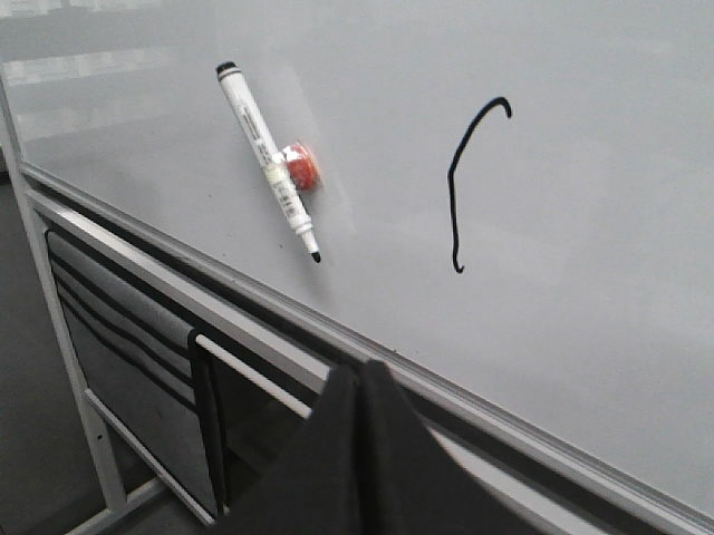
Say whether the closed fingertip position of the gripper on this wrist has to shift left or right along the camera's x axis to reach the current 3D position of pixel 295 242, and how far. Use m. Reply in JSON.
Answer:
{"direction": "left", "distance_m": 0.048}

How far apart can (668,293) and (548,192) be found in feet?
0.213

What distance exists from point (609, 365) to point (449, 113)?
0.142 meters

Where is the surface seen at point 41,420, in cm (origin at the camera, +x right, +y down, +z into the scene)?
(-59.7, 30.8, 102.9)

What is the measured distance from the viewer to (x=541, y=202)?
0.828ft

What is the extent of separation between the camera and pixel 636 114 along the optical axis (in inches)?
8.43

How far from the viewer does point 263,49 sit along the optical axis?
0.348m

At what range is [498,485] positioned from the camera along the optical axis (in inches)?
12.95

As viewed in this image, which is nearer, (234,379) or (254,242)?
(254,242)

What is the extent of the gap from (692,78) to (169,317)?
0.540 meters

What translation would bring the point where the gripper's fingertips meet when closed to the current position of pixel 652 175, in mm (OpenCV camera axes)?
(114, -64, 100)

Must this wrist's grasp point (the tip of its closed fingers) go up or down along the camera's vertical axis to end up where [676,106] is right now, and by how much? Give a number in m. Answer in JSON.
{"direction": "up", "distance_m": 0.087}

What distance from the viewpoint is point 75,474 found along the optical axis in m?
1.121

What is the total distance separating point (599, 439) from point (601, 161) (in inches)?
5.48

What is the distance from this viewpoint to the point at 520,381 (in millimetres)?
294

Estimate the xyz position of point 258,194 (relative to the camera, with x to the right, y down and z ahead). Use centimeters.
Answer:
(-7.6, -4.6, 40.4)

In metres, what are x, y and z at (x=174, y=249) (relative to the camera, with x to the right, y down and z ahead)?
(-0.180, -0.007, 0.529)

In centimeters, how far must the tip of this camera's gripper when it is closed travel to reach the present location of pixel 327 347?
29.7

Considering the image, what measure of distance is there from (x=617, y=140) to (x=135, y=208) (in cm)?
48.6

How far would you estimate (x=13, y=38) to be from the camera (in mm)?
656

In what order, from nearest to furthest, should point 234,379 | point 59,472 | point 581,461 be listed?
1. point 581,461
2. point 234,379
3. point 59,472

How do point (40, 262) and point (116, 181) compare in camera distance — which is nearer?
point (116, 181)

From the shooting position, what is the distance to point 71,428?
1.075 meters

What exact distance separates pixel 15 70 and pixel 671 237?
764mm

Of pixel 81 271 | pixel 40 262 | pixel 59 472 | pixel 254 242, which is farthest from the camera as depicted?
pixel 59 472

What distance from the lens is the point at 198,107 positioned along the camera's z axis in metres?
0.422

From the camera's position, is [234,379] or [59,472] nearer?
[234,379]
